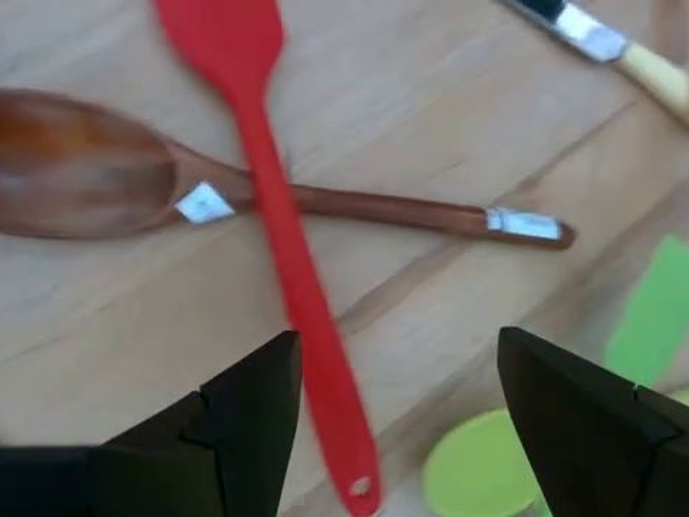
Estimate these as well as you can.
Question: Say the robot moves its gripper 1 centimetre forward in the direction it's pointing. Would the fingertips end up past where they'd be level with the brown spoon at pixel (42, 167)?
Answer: Nope.

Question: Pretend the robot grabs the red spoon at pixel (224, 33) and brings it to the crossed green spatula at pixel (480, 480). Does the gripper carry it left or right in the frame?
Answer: right

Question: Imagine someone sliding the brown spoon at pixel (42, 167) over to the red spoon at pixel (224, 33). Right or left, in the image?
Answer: right

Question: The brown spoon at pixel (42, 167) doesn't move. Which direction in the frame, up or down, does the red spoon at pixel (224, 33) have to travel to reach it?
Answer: down

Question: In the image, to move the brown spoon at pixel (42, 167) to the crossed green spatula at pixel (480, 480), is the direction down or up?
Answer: down

